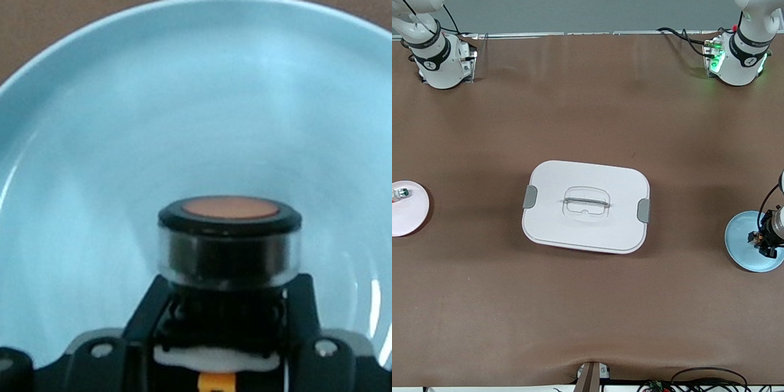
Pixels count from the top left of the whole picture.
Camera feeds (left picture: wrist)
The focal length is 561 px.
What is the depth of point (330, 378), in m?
0.105
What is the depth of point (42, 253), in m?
0.172
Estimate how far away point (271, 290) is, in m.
0.127
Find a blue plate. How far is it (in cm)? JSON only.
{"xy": [61, 137], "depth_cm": 16.5}
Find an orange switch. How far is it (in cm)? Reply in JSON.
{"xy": [228, 245], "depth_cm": 12.3}
